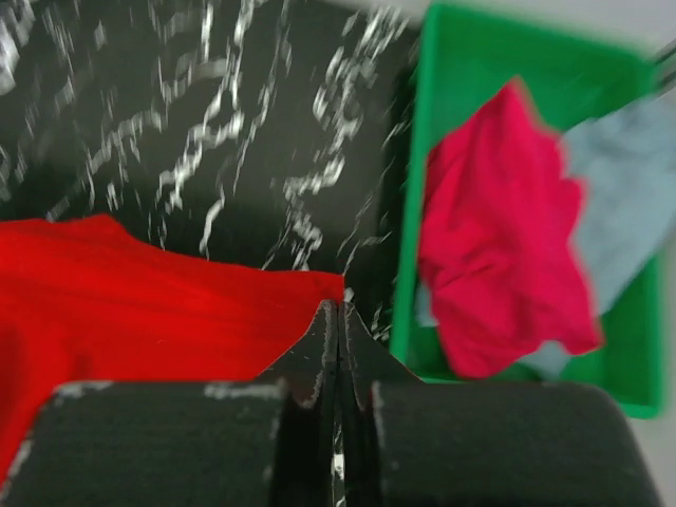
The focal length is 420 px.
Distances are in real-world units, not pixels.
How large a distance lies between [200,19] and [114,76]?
0.106m

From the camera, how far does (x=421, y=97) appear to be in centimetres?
37.4

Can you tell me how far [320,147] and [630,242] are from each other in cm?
30.5

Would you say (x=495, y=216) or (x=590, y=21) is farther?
(x=590, y=21)

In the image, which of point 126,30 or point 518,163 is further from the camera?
point 126,30

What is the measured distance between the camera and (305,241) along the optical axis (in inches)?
15.59

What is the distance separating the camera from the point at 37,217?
36.1cm

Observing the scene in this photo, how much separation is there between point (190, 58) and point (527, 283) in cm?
38.0

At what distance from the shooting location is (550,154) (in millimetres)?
367

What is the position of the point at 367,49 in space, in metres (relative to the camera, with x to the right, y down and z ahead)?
(0.027, -0.229, 0.450)

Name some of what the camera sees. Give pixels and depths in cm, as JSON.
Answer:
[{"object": "magenta-pink t-shirt", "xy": [496, 243], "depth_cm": 31.6}, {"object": "green tray", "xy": [407, 211], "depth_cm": 34.8}, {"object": "pale grey-blue t-shirt", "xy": [618, 201], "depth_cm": 38.4}]

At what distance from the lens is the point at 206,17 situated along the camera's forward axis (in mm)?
427

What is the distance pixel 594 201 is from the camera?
0.389 metres

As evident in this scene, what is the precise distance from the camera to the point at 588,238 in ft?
1.253

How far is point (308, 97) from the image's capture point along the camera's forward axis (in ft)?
1.402

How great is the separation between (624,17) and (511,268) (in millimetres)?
311

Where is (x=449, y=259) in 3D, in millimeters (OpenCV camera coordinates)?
(87, 1, 335)

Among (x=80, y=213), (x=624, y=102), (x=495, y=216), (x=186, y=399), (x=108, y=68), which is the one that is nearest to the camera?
(x=186, y=399)
